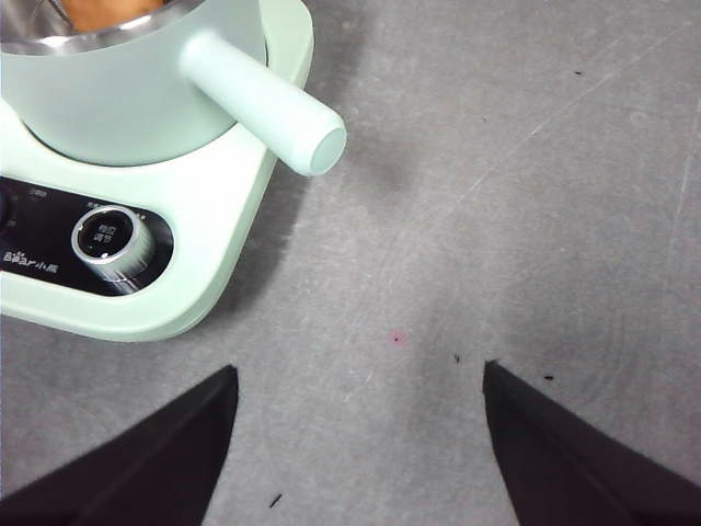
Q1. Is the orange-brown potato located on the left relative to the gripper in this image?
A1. yes

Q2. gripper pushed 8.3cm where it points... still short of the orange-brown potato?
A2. yes

